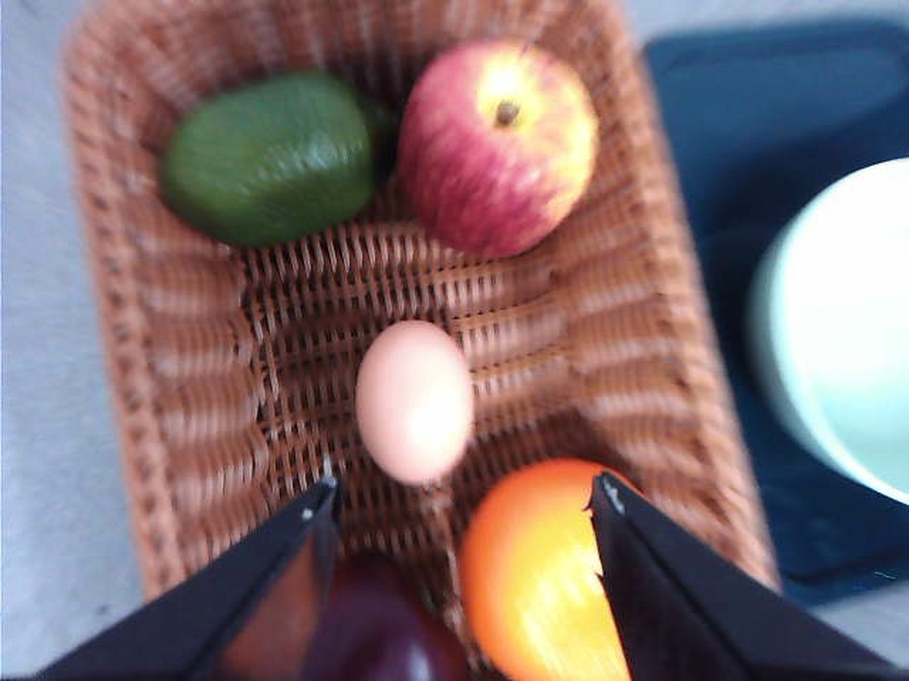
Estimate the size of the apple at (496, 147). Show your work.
Physical size ~ 7.5 cm
Edges: (471, 251), (523, 43)
Size in the image = sqrt((523 - 471)**2 + (251 - 43)**2) = 214 px
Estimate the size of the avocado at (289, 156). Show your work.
Physical size ~ 8.5 cm
Edges: (162, 195), (393, 125)
Size in the image = sqrt((393 - 162)**2 + (195 - 125)**2) = 241 px
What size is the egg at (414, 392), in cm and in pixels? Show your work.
Physical size ~ 5.9 cm
Edges: (414, 321), (414, 484)
Size in the image = 484 - 321 = 163 px
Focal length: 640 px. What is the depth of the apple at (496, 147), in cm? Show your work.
Distance = focal length * physical size / size in the image = 640 * 7.5 / 214 = 22.4 cm
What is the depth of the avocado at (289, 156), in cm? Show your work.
Distance = focal length * physical size / size in the image = 640 * 8.5 / 241 = 22.6 cm
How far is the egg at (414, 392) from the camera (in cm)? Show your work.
Distance = focal length * physical size / size in the image = 640 * 5.9 / 163 = 23.2 cm
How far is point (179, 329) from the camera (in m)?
0.221
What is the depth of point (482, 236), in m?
0.230
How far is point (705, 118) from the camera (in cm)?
31.1
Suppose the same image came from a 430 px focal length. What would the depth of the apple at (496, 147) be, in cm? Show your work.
Distance = focal length * physical size / size in the image = 430 * 7.5 / 214 = 15.1 cm
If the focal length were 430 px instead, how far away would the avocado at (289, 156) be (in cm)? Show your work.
Distance = focal length * physical size / size in the image = 430 * 8.5 / 241 = 15.2 cm
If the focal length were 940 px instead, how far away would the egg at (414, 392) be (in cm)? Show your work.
Distance = focal length * physical size / size in the image = 940 * 5.9 / 163 = 34.0 cm
